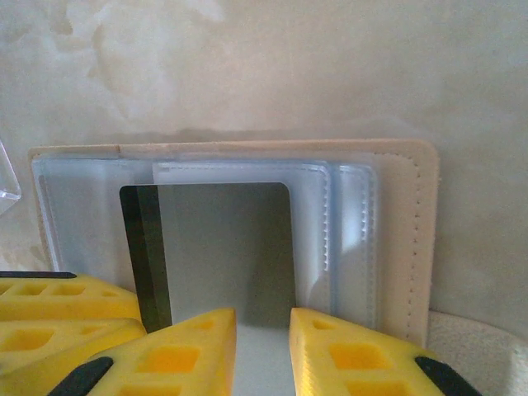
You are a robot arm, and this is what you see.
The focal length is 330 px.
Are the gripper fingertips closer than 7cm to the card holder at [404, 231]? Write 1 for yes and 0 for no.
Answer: 1
